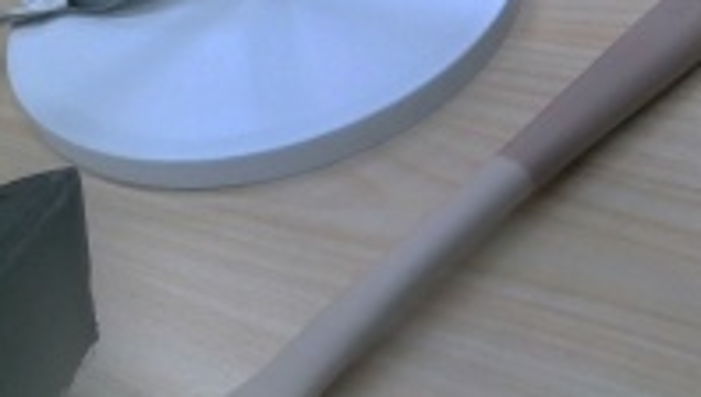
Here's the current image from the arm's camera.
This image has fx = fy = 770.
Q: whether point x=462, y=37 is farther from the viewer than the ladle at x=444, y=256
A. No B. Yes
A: B
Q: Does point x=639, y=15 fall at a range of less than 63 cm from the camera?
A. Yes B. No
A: A
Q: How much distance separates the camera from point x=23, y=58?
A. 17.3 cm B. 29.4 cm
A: B
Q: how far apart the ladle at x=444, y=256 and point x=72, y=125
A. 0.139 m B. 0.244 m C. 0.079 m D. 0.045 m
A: A
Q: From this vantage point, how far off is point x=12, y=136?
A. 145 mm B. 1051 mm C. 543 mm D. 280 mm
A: D
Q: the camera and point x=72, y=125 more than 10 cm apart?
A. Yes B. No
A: A
